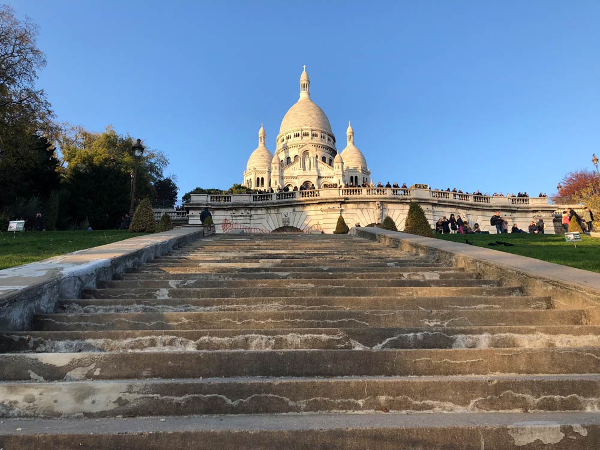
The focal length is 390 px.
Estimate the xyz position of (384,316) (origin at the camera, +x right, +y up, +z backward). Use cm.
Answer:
(83, -90, -381)

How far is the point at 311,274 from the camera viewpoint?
566cm

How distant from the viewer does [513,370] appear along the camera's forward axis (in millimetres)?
2852

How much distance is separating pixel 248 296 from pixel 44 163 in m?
26.1

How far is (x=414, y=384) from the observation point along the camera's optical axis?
257 centimetres

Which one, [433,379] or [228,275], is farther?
[228,275]

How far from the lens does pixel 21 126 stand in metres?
18.7

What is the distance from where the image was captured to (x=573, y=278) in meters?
4.11

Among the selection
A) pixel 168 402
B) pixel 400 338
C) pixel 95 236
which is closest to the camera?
pixel 168 402

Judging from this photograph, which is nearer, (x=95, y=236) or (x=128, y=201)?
(x=95, y=236)

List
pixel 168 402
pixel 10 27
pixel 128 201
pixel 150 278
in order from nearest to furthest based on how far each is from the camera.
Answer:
pixel 168 402, pixel 150 278, pixel 10 27, pixel 128 201

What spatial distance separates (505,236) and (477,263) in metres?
10.6

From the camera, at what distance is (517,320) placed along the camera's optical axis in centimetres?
376

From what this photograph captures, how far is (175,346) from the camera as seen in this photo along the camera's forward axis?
10.7ft

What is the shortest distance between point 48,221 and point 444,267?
1958 centimetres

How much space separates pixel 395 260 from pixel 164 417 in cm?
512

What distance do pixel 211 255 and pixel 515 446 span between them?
6356 millimetres

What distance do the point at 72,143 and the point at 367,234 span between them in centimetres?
3497

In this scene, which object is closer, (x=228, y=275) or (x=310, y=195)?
(x=228, y=275)

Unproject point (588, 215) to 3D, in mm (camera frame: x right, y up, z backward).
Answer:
(11707, 377, -15703)

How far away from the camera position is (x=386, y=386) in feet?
8.46

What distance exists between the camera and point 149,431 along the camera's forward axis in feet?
7.17

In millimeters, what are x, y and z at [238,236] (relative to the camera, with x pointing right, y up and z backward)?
(-2000, -380, -12602)
